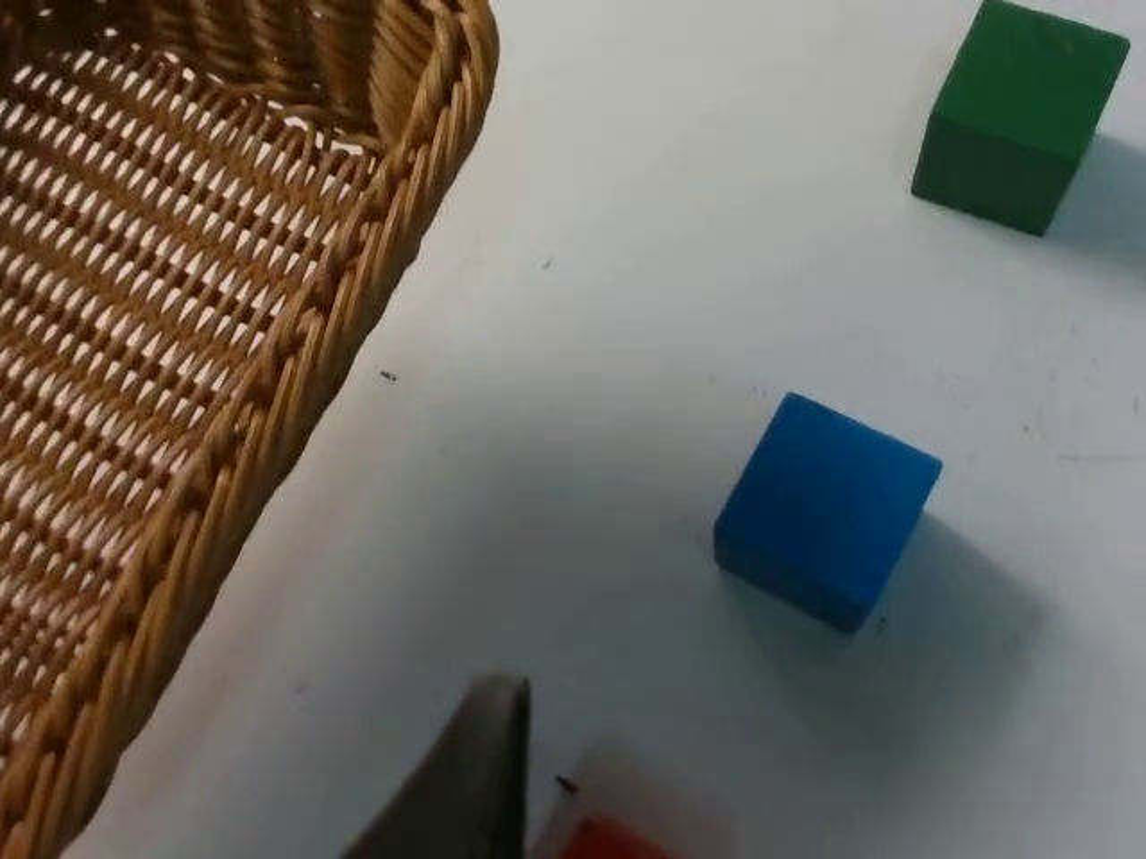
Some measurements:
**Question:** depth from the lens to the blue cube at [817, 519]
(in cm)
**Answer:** 31.7 centimetres.

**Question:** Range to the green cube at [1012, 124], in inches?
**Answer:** 13.8 inches.

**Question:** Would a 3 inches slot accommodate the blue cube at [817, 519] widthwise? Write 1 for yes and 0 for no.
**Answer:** 1

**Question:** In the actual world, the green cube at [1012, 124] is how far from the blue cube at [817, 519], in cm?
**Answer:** 14.7 centimetres.

